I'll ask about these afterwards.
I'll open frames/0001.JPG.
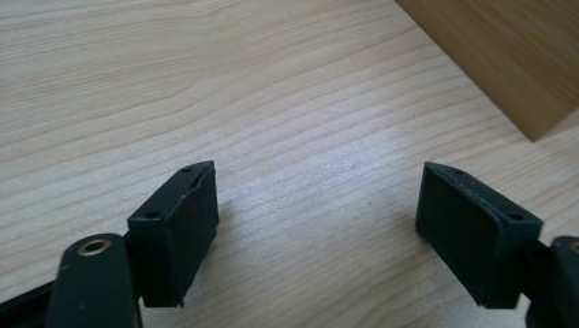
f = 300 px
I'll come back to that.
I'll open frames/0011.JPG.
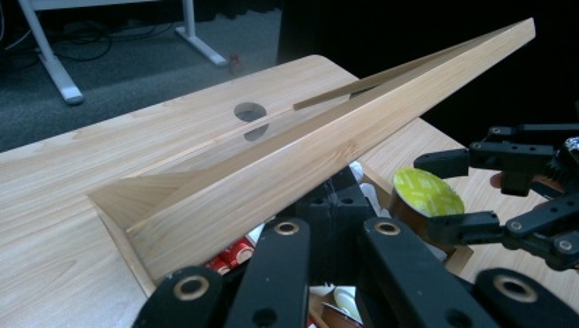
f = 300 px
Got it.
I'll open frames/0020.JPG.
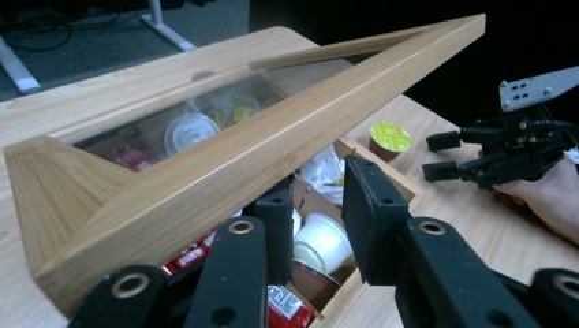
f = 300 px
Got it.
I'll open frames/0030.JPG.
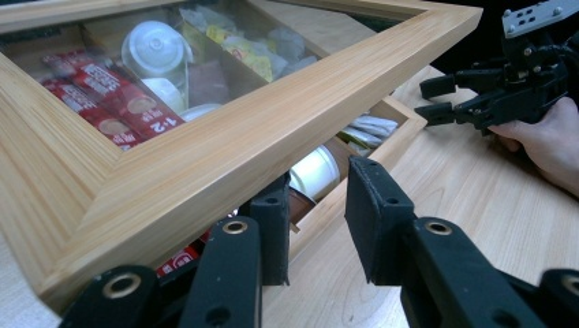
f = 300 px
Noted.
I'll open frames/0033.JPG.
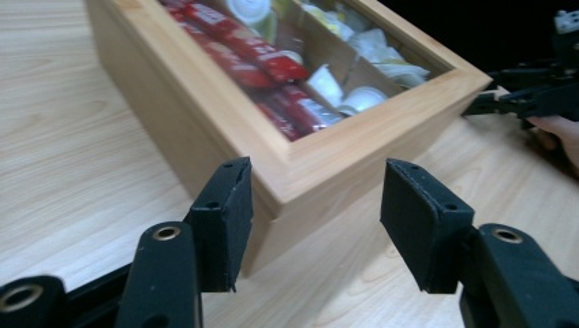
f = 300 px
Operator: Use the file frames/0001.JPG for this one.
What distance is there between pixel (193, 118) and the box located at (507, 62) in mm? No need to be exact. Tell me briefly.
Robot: 132 mm
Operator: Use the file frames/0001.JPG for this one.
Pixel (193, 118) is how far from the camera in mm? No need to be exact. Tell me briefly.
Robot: It's about 127 mm away.
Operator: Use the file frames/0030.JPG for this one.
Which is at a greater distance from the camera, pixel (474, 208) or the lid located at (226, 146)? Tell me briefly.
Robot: It's pixel (474, 208).
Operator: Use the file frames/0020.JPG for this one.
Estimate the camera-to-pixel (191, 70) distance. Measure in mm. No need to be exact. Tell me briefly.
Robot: 445 mm from the camera.
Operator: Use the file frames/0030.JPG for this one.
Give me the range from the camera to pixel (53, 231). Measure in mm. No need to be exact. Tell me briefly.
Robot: It's 62 mm away.
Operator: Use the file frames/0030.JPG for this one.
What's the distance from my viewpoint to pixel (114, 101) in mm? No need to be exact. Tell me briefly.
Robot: About 172 mm from the camera.
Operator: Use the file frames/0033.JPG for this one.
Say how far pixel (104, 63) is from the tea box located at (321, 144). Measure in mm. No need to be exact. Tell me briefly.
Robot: I get 215 mm.
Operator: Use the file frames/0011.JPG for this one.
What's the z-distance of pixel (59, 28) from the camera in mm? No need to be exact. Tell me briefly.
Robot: Pixel (59, 28) sits about 1780 mm away.
